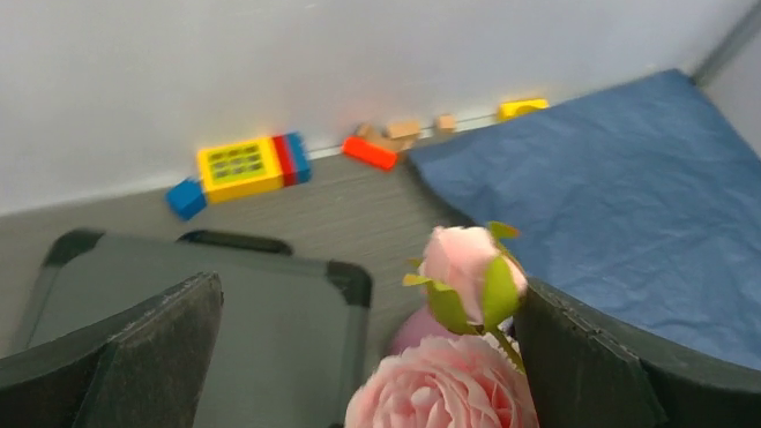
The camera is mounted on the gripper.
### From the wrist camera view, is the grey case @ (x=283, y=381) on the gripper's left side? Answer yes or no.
Yes.

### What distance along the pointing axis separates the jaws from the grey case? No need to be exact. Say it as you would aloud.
Ten centimetres.

